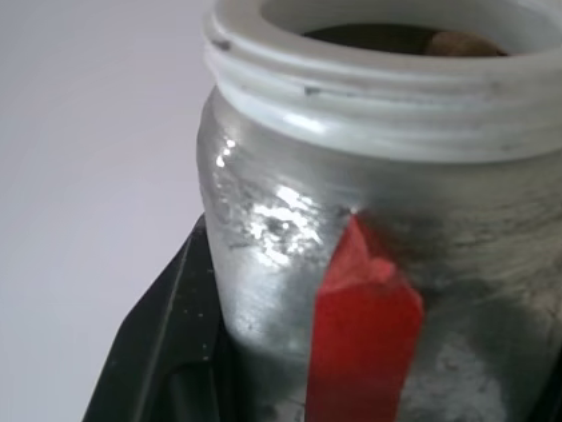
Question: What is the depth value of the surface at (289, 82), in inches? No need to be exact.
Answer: ~2 in.

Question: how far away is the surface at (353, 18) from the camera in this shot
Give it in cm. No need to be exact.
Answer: ~6 cm.

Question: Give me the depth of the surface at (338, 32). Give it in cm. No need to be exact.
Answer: ~7 cm.

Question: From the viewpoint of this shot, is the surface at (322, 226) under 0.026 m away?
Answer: Nope.

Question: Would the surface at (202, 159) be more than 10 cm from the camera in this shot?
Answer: Nope.

